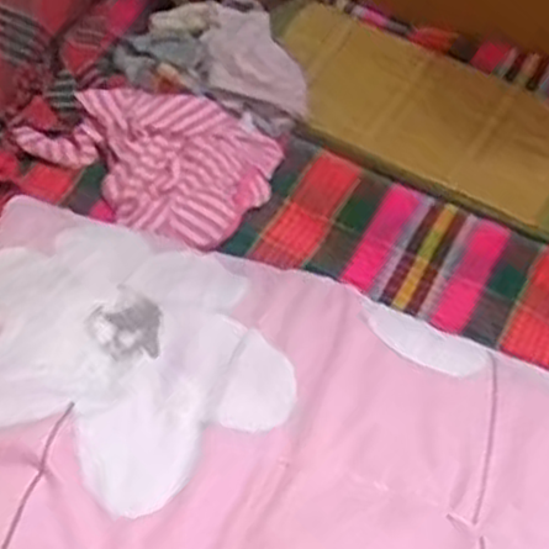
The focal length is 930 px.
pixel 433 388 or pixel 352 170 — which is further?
pixel 352 170

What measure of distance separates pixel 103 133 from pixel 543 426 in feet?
2.025

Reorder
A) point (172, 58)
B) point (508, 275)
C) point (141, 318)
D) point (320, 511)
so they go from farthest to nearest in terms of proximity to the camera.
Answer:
1. point (172, 58)
2. point (508, 275)
3. point (141, 318)
4. point (320, 511)

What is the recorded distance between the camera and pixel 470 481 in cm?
70.6

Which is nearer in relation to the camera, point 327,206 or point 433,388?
point 433,388

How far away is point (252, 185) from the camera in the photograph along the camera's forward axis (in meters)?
1.106

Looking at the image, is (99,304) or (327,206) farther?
(327,206)

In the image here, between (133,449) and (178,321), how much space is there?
0.128 metres

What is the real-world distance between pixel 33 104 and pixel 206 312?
1.807ft

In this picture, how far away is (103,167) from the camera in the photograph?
3.636 feet

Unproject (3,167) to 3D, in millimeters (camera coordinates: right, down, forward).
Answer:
(-321, -127, 1090)

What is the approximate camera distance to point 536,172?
1.139 meters

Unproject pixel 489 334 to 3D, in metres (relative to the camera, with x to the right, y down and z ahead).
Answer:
(0.236, 0.067, 1.055)

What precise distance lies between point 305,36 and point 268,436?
715mm

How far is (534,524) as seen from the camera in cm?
71.2

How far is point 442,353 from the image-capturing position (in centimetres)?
78.7

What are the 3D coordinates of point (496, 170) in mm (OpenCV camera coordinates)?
(262, -122, 1137)

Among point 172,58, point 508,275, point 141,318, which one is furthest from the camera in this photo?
point 172,58

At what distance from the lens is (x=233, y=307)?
752 mm

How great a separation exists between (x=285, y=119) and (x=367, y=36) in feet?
0.555

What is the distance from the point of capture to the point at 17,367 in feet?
2.138

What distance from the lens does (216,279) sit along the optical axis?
781 mm

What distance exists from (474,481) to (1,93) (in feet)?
2.432
